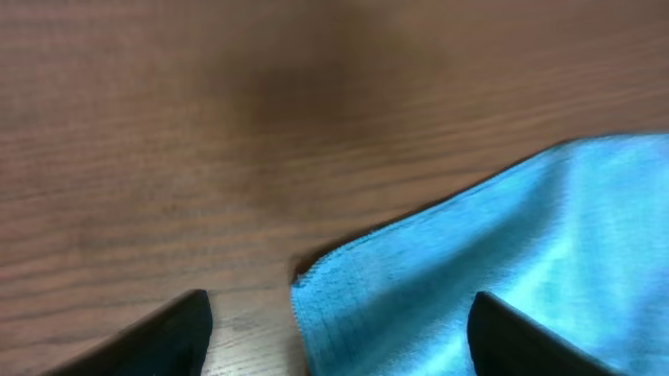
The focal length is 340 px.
1. Quick one: depth of the blue cloth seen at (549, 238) (inches)?
8.8 inches
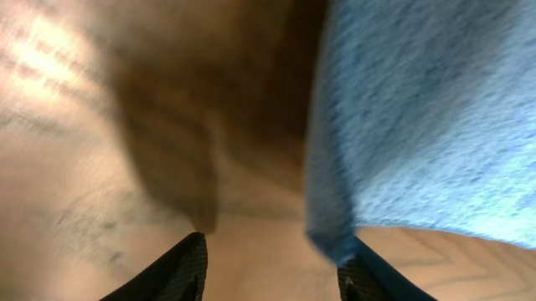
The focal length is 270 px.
2. Quick one: depth of the blue cloth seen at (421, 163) (inches)?
4.3 inches
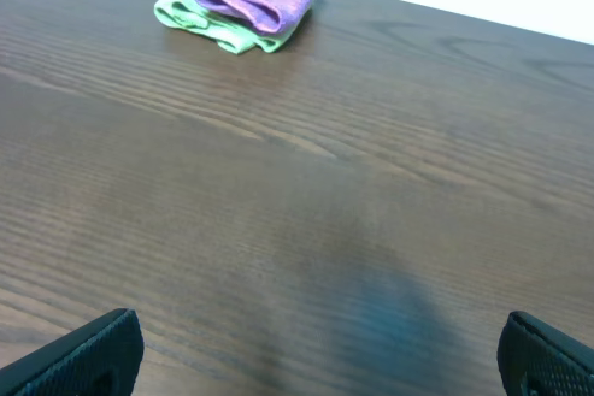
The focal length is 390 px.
3. Quick one: depth of the green cloth seen at (178, 12) (inches)?
15.5 inches
